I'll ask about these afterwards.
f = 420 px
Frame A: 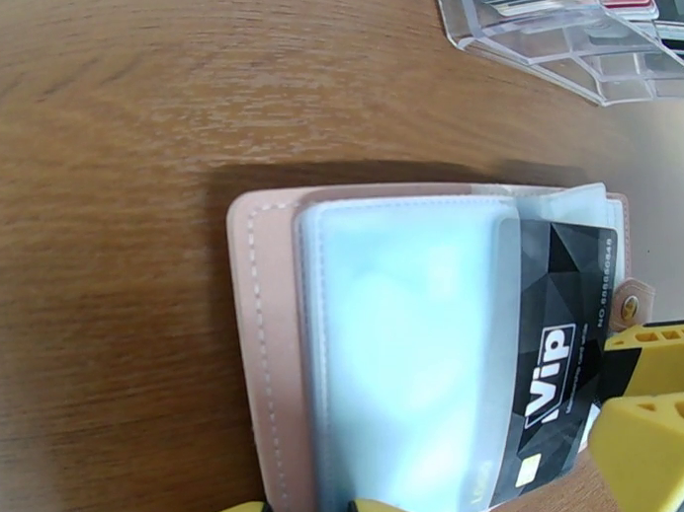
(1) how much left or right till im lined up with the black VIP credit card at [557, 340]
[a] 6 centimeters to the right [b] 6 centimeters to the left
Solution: [a] 6 centimeters to the right
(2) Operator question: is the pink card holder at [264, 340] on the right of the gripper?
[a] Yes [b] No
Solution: [b] No
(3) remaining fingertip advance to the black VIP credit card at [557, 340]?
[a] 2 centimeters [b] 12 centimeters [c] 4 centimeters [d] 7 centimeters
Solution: [a] 2 centimeters
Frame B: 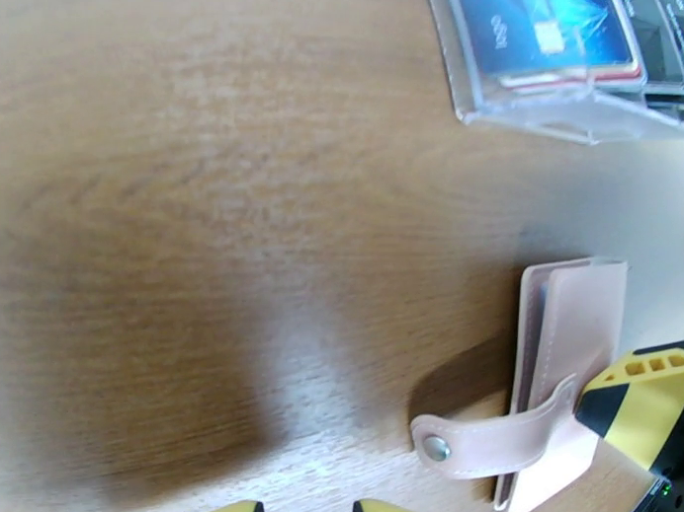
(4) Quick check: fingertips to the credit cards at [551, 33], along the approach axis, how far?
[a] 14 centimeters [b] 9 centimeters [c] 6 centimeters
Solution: [c] 6 centimeters
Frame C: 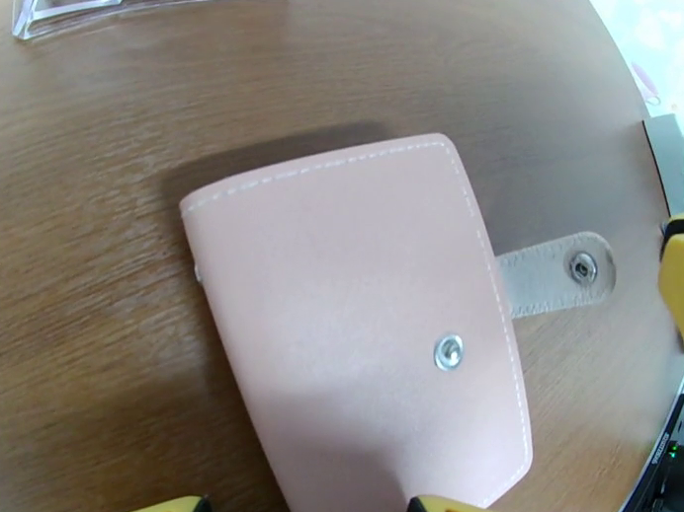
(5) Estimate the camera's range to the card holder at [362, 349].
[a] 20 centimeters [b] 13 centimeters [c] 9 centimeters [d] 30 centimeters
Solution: [c] 9 centimeters
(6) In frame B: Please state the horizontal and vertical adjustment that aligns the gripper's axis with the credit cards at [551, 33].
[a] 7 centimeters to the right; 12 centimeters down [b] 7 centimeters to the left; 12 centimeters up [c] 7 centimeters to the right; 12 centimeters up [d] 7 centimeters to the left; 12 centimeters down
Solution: [c] 7 centimeters to the right; 12 centimeters up
